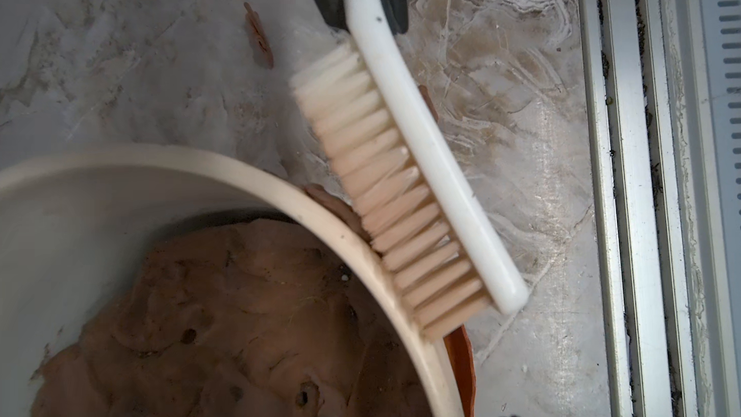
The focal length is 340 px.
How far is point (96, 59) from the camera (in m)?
0.285
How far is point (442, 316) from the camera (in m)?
0.093
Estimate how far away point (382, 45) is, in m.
0.089
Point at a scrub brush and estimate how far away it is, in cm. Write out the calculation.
Location: (451, 268)
Edges: (330, 161), (431, 115)
Apparent size = sqrt((431 - 330)**2 + (161 - 115)**2) = 111 px
Physical size ~ 3.0 cm
Distance = focal length * physical size / apparent size = 340 * 3.0 / 111 = 9.2 cm
